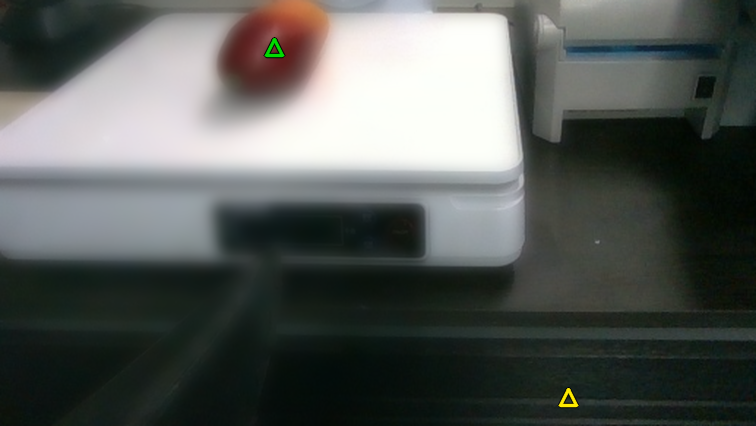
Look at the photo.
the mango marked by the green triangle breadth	7.2 centimeters.
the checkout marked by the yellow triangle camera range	40.4 centimeters.
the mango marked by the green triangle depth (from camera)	40.6 centimeters.
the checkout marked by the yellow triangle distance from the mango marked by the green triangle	31.3 centimeters.
